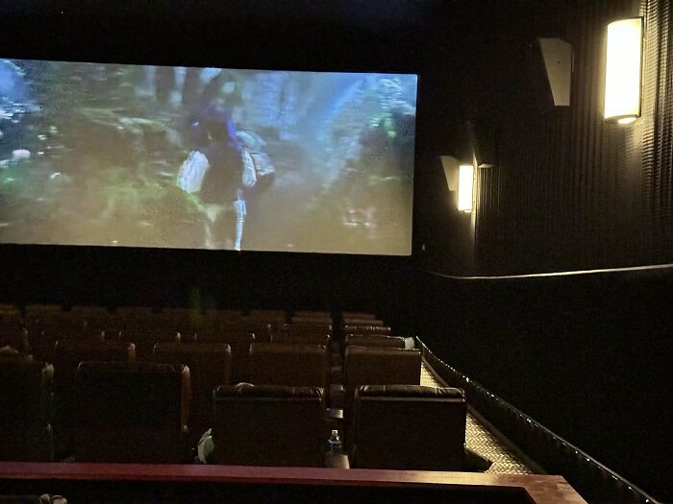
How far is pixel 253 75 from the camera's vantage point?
408 inches

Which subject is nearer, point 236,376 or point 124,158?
point 236,376

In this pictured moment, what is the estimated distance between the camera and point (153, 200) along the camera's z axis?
1033 cm

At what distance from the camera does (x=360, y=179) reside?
34.3 feet

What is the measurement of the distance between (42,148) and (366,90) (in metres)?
4.84

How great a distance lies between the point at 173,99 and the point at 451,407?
28.8 ft

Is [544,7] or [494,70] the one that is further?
[494,70]

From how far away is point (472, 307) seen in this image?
6293 millimetres

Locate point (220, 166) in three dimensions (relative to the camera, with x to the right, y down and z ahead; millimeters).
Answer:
(-1706, -1260, 10266)

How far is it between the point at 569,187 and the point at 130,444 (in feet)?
9.18

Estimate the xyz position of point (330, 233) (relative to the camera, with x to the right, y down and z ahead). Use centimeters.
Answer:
(-9, -27, 1048)

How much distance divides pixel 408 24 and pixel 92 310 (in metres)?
6.20

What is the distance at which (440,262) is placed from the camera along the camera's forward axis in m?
9.16

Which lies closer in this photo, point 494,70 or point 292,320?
point 494,70

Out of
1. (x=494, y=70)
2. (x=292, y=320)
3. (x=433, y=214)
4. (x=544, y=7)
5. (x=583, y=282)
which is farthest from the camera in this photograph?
(x=433, y=214)

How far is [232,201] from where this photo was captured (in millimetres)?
10320

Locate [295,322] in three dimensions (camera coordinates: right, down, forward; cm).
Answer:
(-46, 79, 786)

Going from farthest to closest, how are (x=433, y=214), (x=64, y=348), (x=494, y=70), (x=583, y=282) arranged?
(x=433, y=214) > (x=494, y=70) > (x=64, y=348) > (x=583, y=282)

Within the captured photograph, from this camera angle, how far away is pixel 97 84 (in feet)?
33.8

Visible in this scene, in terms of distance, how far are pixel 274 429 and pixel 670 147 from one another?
1.89m

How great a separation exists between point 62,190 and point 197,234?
2088 millimetres

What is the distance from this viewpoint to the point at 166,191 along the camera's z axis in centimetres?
1030

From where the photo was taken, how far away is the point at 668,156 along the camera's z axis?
278 centimetres
